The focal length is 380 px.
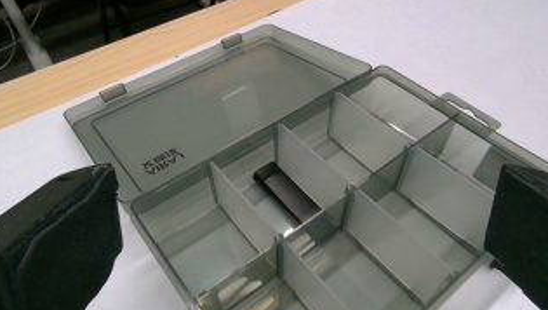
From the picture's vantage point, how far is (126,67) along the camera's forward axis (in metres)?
0.38

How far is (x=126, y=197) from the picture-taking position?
0.746ft

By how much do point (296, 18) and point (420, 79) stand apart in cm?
14.4

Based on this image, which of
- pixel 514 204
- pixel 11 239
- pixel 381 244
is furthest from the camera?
pixel 381 244

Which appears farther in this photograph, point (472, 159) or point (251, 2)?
point (251, 2)

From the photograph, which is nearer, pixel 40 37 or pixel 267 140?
pixel 267 140

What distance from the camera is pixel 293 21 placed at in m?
0.39

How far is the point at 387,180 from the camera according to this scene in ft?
0.73

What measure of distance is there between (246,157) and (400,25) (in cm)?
23.7

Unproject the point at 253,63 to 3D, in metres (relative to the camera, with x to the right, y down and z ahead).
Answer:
(-0.018, -0.080, 0.336)

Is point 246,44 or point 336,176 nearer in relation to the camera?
point 336,176

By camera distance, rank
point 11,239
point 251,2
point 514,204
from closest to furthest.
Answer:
point 11,239 < point 514,204 < point 251,2

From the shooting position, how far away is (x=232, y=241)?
0.724ft

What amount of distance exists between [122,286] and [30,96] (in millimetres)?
233

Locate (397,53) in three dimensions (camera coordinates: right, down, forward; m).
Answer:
(0.114, -0.093, 0.352)

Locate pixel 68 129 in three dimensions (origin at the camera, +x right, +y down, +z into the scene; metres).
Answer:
(-0.157, -0.019, 0.290)

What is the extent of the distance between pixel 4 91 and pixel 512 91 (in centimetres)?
44.9

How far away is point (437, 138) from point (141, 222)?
0.590ft

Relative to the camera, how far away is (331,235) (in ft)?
0.72

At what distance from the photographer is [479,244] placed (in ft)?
0.68

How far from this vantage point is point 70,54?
145.0 cm

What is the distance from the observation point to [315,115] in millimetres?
257

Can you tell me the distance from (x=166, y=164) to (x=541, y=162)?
0.22 meters
